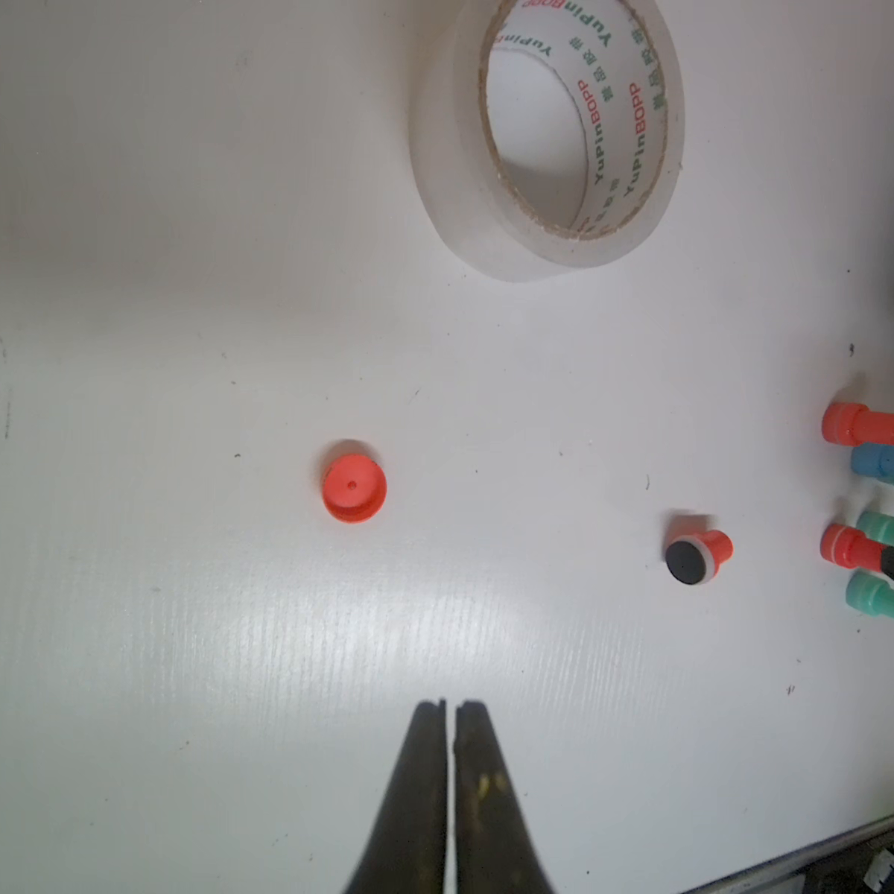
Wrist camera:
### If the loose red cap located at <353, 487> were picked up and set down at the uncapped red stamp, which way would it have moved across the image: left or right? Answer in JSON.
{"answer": "right"}

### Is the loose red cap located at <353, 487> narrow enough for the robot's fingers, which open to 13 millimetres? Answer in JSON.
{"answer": false}

